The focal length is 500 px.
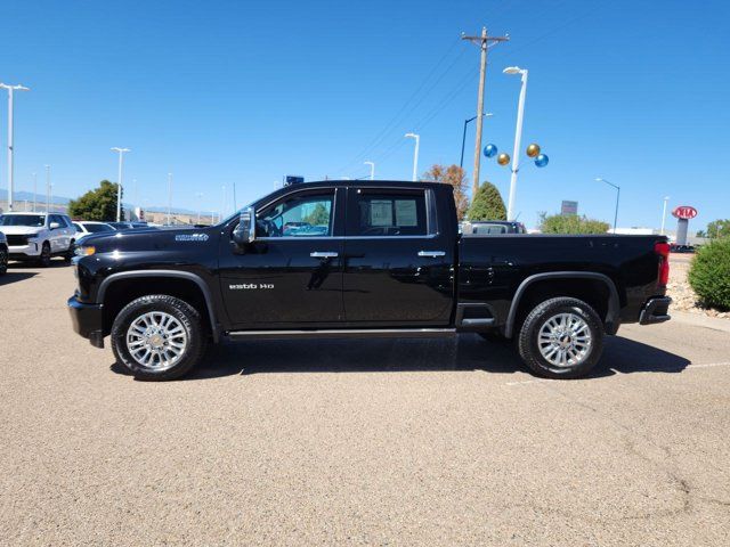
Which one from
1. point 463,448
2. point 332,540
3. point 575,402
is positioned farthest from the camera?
point 575,402

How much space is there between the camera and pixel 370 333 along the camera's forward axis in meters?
4.96

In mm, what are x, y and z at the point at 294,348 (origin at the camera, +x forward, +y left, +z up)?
(6305, 893, -951)

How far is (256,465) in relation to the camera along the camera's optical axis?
3211 millimetres

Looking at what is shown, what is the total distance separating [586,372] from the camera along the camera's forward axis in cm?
510

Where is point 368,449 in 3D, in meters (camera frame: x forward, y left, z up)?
(3.45, -0.03, -1.23)

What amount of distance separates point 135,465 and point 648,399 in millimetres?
4301

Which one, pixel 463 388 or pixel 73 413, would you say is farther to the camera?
pixel 463 388

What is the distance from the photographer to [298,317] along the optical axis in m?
4.89

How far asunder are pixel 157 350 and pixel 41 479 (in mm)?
1901

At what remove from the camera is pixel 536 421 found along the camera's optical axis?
401cm

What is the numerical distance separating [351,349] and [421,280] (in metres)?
1.78

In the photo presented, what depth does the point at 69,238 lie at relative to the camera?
19078 millimetres

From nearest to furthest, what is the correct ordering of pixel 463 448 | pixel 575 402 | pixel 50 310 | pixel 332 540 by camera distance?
pixel 332 540 < pixel 463 448 < pixel 575 402 < pixel 50 310

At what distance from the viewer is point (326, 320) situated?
16.2ft

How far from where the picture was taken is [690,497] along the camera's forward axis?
288 cm

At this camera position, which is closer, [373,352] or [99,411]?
[99,411]

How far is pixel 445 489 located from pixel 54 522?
213 cm

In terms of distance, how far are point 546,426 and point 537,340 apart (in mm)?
1341

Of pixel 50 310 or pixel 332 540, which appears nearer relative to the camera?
pixel 332 540

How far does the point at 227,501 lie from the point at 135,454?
947 millimetres

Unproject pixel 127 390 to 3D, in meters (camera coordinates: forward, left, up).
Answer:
(4.61, 2.21, -1.09)

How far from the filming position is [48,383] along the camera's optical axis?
4.76 metres
